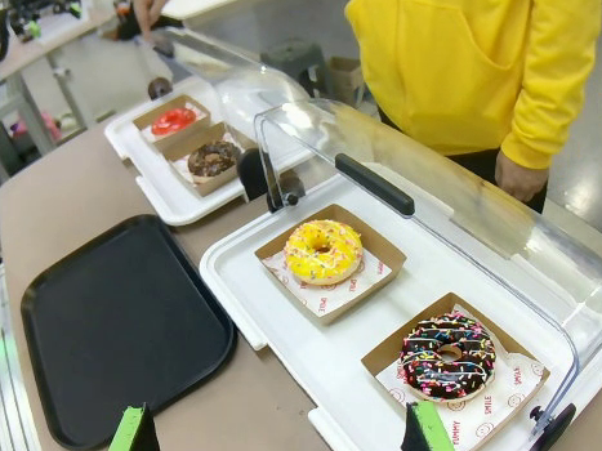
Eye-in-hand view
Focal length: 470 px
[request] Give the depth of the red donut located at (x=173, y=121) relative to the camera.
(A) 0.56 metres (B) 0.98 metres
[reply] B
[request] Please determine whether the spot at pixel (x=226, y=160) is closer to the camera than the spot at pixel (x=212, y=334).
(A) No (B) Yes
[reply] A
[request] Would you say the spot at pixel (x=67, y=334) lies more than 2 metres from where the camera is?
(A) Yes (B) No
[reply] B
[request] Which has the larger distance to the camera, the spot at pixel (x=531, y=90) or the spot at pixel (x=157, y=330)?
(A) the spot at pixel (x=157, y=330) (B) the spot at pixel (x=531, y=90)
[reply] A
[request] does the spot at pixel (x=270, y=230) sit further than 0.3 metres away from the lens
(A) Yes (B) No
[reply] A
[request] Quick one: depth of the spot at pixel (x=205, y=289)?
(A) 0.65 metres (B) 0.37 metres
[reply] A
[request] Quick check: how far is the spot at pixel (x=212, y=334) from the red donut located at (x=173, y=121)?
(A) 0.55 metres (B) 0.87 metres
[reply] A
